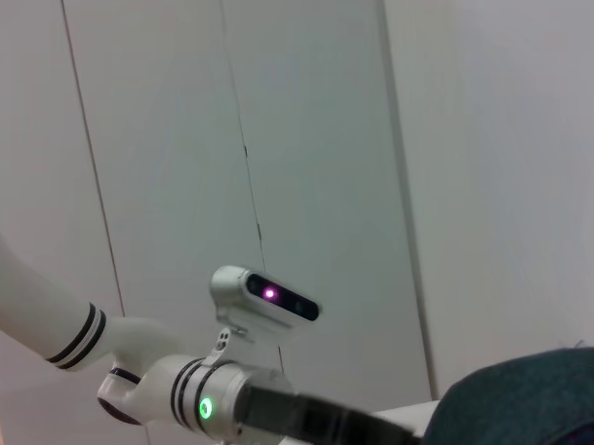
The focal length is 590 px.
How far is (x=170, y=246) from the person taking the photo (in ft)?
4.761

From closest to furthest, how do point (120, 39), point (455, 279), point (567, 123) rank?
1. point (567, 123)
2. point (455, 279)
3. point (120, 39)

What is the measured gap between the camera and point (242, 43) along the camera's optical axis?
1403mm

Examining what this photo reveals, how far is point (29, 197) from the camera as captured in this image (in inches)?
56.67

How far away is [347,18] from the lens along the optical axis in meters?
1.393

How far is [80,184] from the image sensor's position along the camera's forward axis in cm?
143.8

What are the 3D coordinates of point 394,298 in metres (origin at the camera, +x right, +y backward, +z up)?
(0.241, -1.457, -0.189)

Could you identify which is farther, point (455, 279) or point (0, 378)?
point (0, 378)

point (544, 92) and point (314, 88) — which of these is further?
point (314, 88)

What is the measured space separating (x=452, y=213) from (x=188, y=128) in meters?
0.662

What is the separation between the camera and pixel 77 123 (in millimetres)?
1424

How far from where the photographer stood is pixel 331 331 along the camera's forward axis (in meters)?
1.467

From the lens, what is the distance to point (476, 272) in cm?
106.7

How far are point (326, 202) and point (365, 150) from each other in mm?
156

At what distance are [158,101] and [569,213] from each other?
3.248 ft

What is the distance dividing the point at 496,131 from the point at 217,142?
72.9cm

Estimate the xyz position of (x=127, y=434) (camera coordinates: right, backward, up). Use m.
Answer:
(-0.423, -1.491, -0.532)

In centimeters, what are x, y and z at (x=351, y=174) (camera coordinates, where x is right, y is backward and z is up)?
(13.3, -142.9, 11.6)

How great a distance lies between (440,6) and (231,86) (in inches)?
22.47

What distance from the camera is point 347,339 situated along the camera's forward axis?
1469mm

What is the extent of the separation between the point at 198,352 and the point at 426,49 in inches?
35.11

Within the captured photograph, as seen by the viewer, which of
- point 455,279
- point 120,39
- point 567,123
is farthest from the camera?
point 120,39
